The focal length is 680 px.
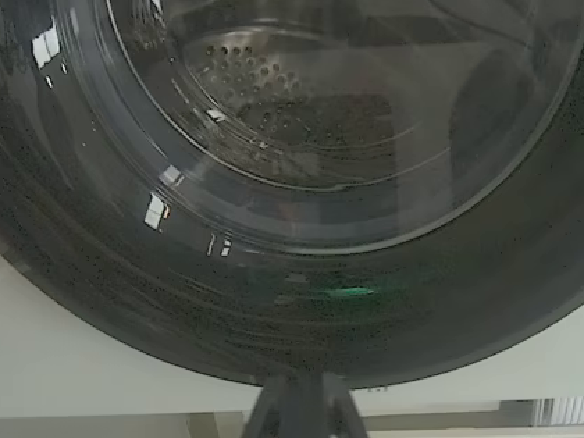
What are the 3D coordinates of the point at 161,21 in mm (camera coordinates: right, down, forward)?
(-84, -127, 467)

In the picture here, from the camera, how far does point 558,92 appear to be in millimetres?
450

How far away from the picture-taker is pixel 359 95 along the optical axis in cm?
49.1

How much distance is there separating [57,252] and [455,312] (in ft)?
0.938

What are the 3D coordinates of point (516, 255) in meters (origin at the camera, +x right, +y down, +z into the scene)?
(0.159, 0.026, 0.475)

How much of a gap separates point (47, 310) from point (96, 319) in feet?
0.196

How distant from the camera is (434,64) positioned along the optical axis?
1.554 feet

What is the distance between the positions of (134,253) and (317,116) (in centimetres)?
16.4

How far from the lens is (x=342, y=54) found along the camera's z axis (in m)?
0.484

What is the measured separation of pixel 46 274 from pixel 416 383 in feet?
0.977

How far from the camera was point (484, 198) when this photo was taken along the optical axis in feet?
1.575

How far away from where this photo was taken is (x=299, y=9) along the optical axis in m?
0.476

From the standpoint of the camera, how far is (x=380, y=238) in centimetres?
50.4

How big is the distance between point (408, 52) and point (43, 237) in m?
0.277

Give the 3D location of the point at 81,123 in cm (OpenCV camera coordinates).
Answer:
(-14.2, -6.4, 47.6)

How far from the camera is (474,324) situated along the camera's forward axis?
48.6 cm

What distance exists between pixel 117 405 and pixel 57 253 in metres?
0.148

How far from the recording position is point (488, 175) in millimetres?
478
